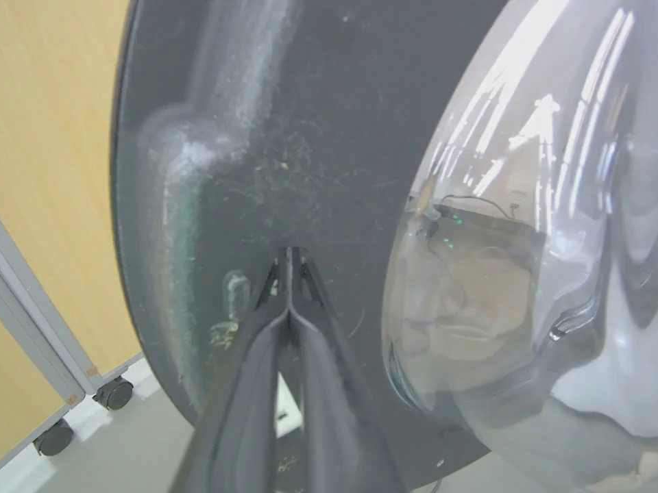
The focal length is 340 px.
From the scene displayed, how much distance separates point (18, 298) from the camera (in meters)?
0.368

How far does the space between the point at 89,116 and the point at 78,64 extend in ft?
0.173

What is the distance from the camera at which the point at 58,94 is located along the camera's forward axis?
30.3 cm

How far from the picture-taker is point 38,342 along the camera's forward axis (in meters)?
0.406

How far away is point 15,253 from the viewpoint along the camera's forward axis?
1.133 ft

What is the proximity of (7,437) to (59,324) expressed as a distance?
0.189 metres

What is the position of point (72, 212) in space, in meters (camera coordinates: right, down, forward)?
(-0.304, -0.040, 0.364)

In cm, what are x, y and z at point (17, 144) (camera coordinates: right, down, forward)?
(-31.8, -10.5, 30.1)

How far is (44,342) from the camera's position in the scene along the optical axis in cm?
41.1

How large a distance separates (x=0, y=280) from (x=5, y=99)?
20.8cm

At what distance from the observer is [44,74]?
28.8 cm

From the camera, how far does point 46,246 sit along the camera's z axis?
1.191 feet

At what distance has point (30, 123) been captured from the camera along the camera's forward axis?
0.300 m

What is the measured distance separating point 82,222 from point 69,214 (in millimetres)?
17

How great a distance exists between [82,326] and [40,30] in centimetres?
36.8

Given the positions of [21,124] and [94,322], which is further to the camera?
[94,322]

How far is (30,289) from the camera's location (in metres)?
0.374

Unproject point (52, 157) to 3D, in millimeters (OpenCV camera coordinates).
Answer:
(-298, -96, 325)

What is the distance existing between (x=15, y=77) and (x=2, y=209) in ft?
0.462
